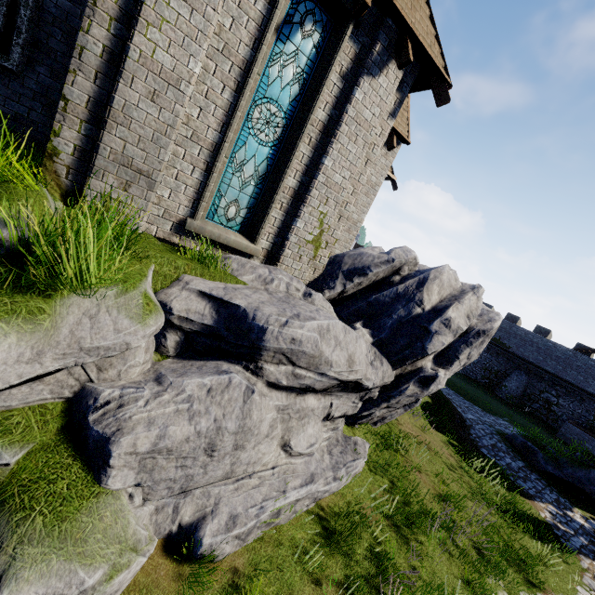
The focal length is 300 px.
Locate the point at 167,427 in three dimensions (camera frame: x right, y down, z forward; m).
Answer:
(-1.53, 1.53, 3.52)

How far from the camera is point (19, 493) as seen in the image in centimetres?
286

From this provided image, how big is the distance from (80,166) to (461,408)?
1906 cm

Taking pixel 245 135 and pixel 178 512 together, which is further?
pixel 245 135

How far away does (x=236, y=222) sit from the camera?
21.7 feet

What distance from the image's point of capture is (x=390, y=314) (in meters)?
7.84

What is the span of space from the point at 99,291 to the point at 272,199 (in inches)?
163

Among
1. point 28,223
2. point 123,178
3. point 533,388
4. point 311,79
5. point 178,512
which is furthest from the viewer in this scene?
point 533,388

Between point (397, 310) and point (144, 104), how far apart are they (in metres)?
6.85

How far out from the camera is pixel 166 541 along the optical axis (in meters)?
4.09

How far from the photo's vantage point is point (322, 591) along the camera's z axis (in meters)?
4.77

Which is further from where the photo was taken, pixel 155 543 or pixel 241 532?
pixel 241 532

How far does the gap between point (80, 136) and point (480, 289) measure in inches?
373

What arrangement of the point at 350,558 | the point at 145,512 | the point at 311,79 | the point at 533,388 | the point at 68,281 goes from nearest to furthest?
the point at 68,281 < the point at 145,512 < the point at 350,558 < the point at 311,79 < the point at 533,388

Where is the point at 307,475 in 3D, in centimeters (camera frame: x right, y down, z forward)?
(18, 335, 559)

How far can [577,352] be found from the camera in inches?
1001

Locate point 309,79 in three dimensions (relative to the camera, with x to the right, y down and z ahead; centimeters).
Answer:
(24, -451, 615)

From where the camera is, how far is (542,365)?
27016mm

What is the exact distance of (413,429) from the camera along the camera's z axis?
11.9 metres

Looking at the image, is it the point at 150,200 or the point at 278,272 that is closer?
the point at 150,200

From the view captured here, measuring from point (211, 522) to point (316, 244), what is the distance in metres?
5.75

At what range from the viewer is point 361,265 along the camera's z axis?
804 cm

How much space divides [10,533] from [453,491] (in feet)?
32.4
